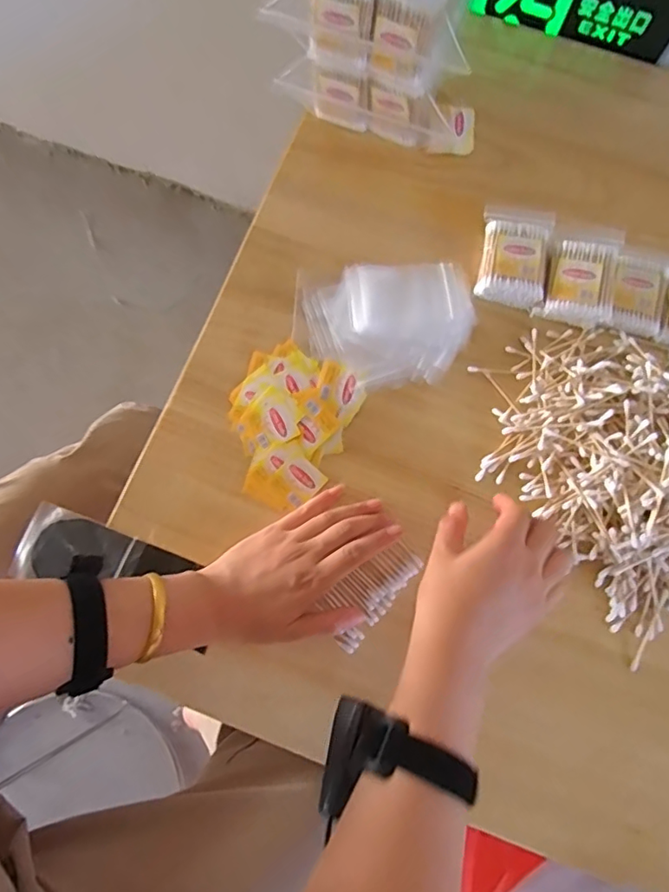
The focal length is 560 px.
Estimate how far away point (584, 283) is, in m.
0.506
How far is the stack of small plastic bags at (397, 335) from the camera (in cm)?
52.3
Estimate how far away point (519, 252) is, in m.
0.514
